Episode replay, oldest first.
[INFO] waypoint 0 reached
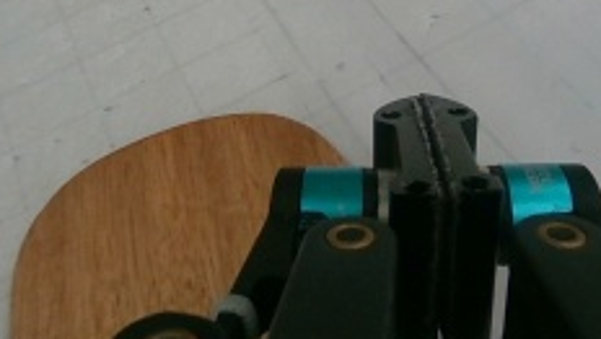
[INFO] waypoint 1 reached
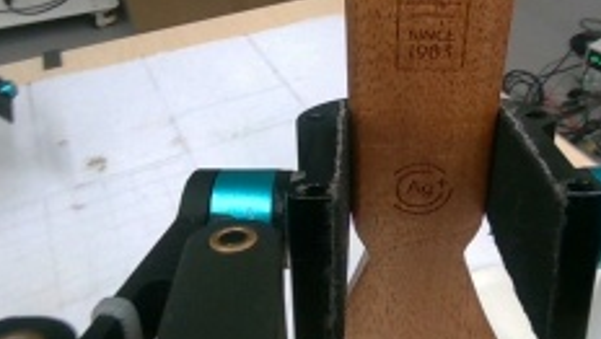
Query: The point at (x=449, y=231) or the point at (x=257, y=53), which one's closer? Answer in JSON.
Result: {"result": "point at (x=449, y=231)"}
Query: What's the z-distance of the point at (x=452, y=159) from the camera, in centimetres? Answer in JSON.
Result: {"result_cm": 9.2}
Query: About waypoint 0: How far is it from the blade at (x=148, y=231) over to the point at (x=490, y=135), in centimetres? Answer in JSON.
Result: {"result_cm": 7.9}
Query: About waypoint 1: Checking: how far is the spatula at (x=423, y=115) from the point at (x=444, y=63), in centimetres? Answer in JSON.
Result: {"result_cm": 0.9}
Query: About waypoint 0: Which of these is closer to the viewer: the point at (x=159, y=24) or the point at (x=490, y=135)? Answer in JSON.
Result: {"result": "point at (x=490, y=135)"}
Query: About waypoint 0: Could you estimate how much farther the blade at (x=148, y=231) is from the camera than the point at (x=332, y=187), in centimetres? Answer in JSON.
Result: {"result_cm": 4.7}
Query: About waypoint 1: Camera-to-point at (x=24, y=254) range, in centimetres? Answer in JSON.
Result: {"result_cm": 46.4}
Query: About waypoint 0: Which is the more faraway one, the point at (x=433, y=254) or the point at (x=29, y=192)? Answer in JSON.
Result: {"result": "point at (x=29, y=192)"}
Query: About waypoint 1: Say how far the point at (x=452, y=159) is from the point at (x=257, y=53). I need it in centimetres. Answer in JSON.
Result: {"result_cm": 61.4}
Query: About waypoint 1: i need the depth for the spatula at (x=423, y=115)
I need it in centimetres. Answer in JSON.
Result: {"result_cm": 8.9}
